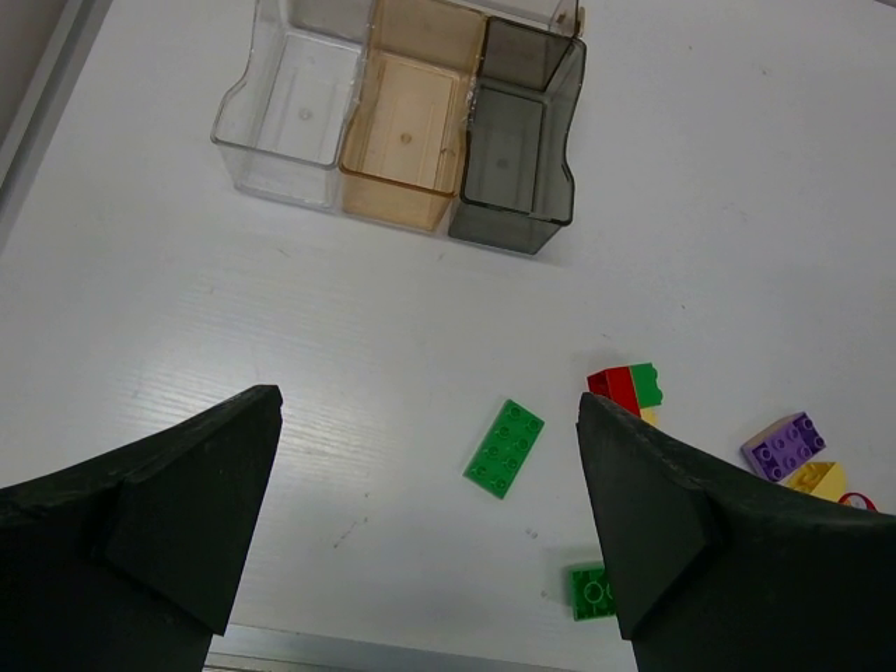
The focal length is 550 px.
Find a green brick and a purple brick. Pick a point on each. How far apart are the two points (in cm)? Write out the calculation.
Green brick: pixel (501, 454), depth ≈ 38.8 cm
Purple brick: pixel (791, 441), depth ≈ 42.3 cm
Offset across the image ≈ 22.9 cm
Depth offset = 42.3 − 38.8 = 3.5 cm
Distance = √(offset across the image² + depth offset²) = √(22.9² + 3.5²) = 23.2 cm
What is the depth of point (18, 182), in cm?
37.8
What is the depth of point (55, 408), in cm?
34.7
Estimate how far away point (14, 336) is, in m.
0.352
